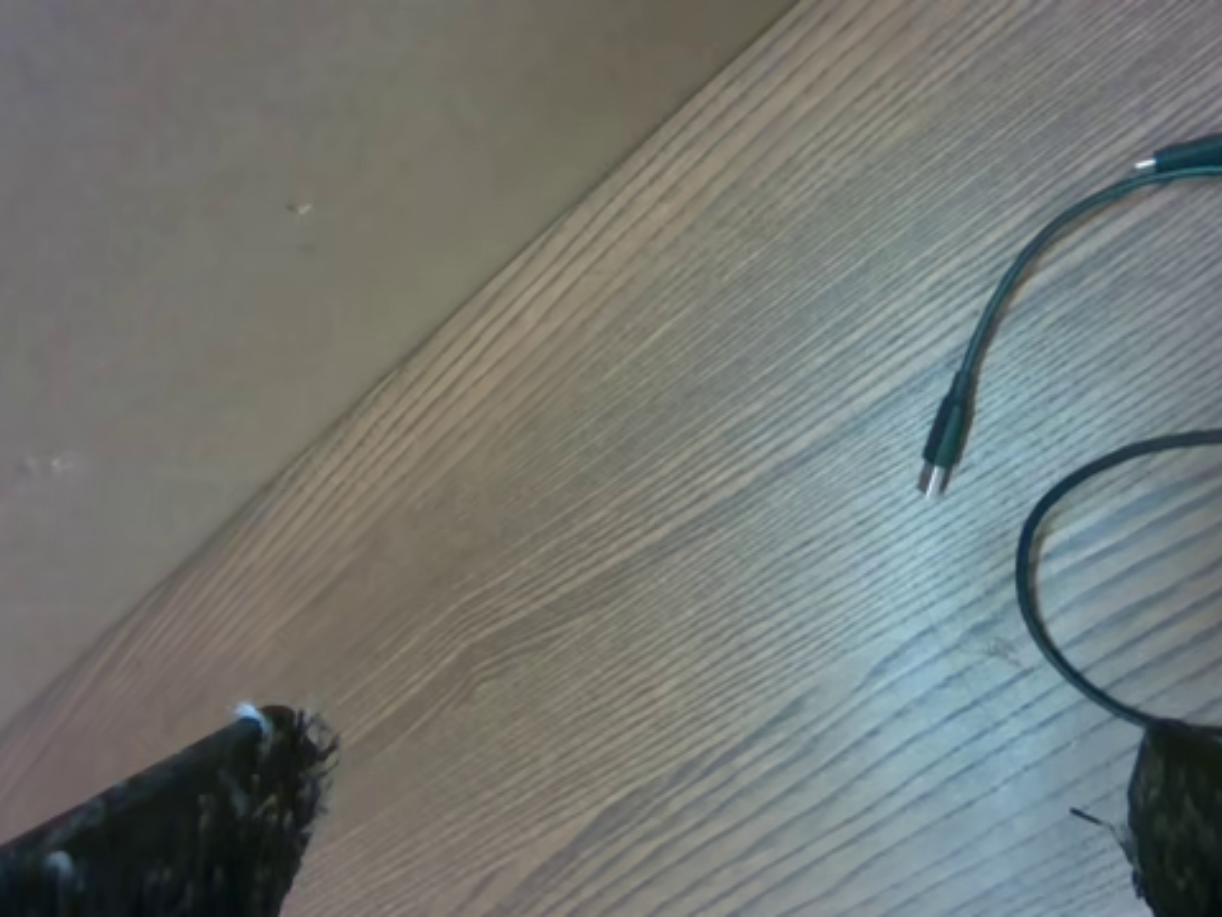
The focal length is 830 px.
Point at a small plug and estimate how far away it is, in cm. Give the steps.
Location: (950, 431)
Opposite edges: (927, 494), (969, 375)
Size in pixels = √((969 - 927)² + (494 - 375)²) = 126 px
Physical size ≈ 5.1 cm
Depth = focal length · physical size / size in pixels = 830 · 5.1 / 126 = 33.6 cm
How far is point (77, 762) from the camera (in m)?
0.562
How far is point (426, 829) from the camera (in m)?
0.432
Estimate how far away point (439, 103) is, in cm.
32.2
